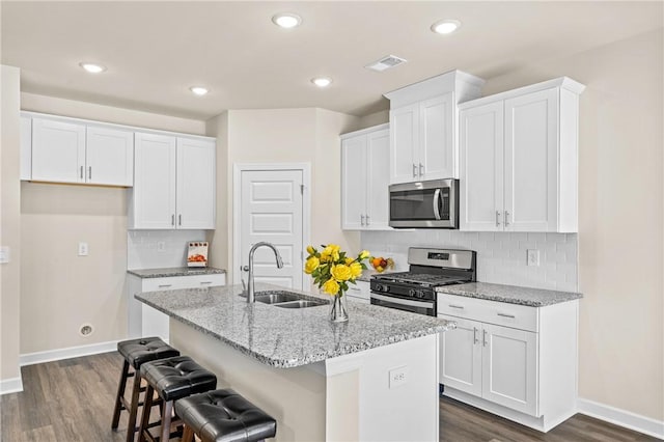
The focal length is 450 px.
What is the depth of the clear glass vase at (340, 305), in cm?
225.8
